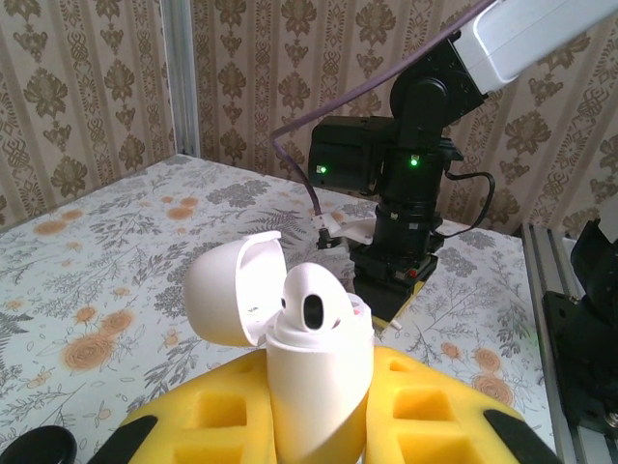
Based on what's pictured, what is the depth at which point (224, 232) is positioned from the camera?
1.884ft

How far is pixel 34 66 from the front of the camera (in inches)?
21.37

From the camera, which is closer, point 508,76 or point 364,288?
point 508,76

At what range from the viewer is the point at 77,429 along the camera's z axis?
0.995 feet

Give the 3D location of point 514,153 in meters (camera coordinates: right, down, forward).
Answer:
(0.343, -0.135, 0.634)

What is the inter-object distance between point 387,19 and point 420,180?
40.8 centimetres

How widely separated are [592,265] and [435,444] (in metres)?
0.395

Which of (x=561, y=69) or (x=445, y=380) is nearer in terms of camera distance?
(x=445, y=380)

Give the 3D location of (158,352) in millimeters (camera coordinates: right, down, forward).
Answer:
(-154, 120, 375)

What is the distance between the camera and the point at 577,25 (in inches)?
10.41

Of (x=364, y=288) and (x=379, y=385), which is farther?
(x=364, y=288)

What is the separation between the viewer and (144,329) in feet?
1.307

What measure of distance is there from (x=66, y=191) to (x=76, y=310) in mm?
323

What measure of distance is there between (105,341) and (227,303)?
383mm

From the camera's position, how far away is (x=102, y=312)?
1.356ft

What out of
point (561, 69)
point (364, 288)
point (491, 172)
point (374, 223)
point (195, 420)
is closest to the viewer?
point (195, 420)

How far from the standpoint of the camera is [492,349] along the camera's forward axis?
0.416 m

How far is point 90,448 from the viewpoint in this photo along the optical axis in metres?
0.292

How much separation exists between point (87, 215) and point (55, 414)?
350 mm

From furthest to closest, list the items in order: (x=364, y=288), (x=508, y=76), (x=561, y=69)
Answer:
1. (x=561, y=69)
2. (x=364, y=288)
3. (x=508, y=76)

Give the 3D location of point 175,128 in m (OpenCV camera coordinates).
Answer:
(-0.310, -0.236, 0.846)

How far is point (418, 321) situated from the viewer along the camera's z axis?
17.53 inches

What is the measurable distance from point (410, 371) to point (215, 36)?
32.10 inches
